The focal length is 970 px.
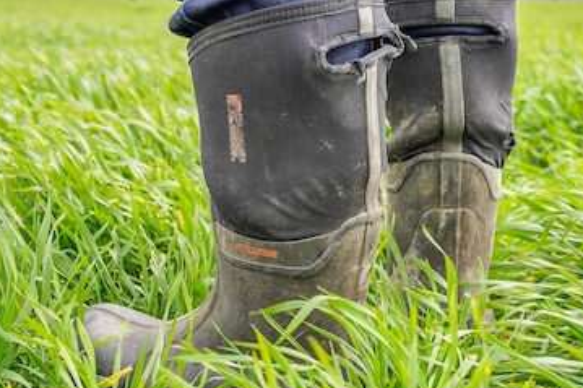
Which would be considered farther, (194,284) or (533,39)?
(533,39)

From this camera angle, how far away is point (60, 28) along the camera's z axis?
322 inches

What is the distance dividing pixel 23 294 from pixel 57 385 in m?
0.16

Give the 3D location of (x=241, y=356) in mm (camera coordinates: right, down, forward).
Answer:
(-70, 221, 1327)

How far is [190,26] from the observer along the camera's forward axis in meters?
1.37

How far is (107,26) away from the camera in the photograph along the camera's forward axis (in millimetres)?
8533

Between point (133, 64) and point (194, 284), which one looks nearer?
point (194, 284)

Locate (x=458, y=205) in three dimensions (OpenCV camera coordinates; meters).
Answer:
(0.28, 0.02, 1.67)

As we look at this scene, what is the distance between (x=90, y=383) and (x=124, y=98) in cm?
248

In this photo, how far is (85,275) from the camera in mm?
1723

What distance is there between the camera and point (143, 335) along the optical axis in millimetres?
1494

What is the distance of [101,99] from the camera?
3.59 meters

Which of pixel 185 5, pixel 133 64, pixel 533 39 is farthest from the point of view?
pixel 533 39

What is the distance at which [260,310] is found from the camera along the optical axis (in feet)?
4.53

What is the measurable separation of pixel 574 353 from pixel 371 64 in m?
0.53

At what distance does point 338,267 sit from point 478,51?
484 mm

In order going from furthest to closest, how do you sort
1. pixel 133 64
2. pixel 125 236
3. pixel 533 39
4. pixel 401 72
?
pixel 533 39, pixel 133 64, pixel 125 236, pixel 401 72

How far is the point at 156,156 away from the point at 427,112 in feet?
3.51

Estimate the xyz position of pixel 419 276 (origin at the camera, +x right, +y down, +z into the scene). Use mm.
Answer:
(223, 144, 1723)

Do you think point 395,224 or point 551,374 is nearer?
point 551,374

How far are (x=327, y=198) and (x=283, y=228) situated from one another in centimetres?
7

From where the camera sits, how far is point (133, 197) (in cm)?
196

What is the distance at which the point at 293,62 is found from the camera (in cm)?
128
